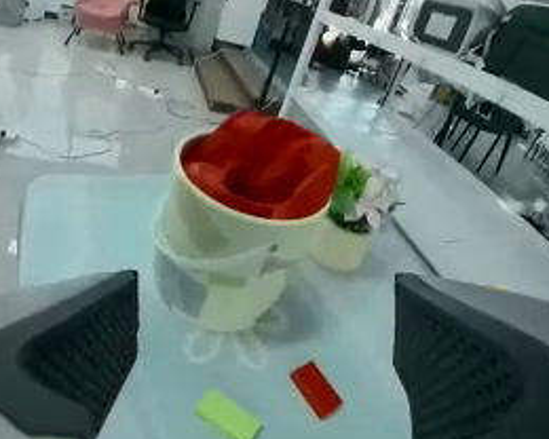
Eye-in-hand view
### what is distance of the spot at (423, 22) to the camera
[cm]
85.7 cm.

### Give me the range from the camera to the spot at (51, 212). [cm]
40.6 cm.

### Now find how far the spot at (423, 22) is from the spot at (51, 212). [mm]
1141 mm.

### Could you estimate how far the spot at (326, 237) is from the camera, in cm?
51.7 cm.

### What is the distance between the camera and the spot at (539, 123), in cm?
48.3 cm.

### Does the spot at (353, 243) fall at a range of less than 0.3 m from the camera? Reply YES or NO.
NO.

